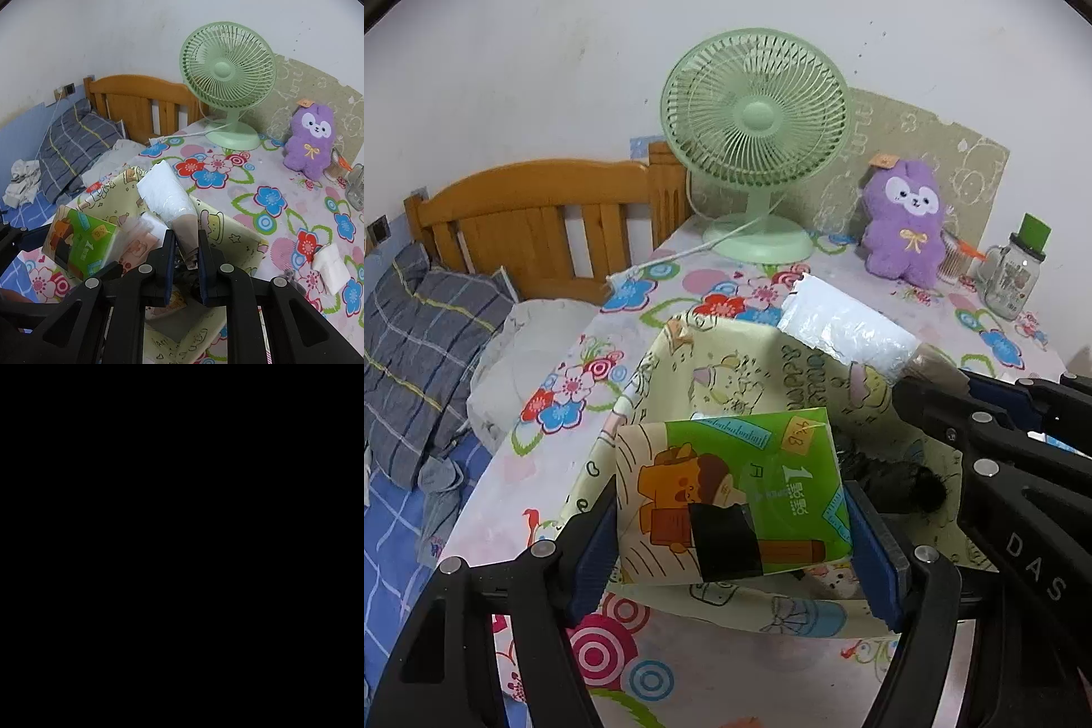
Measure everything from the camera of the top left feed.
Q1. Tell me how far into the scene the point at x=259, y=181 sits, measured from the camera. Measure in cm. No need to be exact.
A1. about 36 centimeters

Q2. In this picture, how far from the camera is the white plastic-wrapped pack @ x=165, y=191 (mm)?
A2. about 134 millimeters

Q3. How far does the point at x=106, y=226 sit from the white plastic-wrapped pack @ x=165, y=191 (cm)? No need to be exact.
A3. about 5 centimeters

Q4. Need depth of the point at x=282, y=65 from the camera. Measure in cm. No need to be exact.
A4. about 36 centimeters

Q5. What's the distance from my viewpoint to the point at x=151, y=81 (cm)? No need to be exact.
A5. about 66 centimeters

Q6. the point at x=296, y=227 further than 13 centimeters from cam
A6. yes

